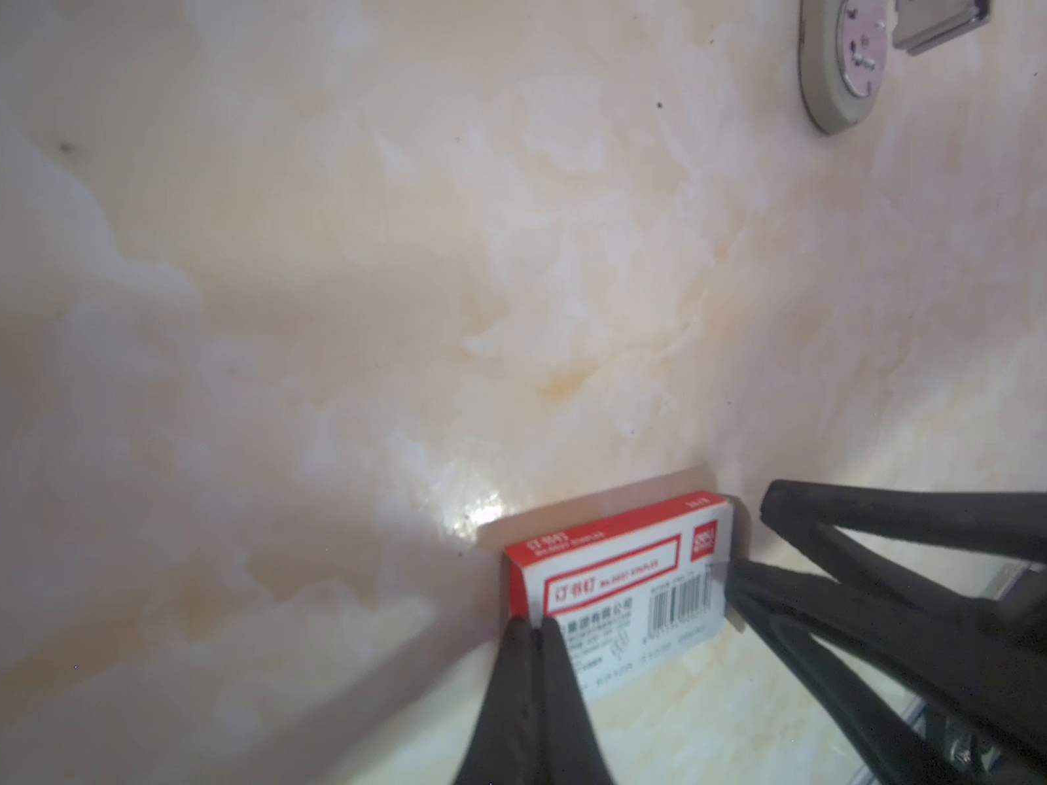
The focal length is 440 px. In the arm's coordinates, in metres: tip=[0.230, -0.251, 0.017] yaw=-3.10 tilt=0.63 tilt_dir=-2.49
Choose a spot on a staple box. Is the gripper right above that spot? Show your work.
Staple box: at (618, 577)
Spot straight below the gripper: (502, 618)
Error right in the picture ≈ 0.025 m
Error up in the picture ≈ 0.007 m
Picture right, in the arm's axes = (cos(yaw), sin(yaw)) = (cos(-3.10), sin(-3.10)) = (-0.999, -0.042)
Picture up, in the arm's axes = (-sin(yaw), cos(yaw)) = (0.042, -0.999)
Move = error right * picture right + error up * picture up = 0.025 * (-0.999, -0.042) + 0.007 * (0.042, -0.999) = (-0.025, -0.008) m
Target = tip + move = (0.230, -0.251) + (-0.025, -0.008) = (0.205, -0.259) m
Length of the move = sqrt((-0.025)^2 + (-0.008)^2) = 0.026 m
Lined up (within 0.02 m)? 0.026 >= 0.02, so no
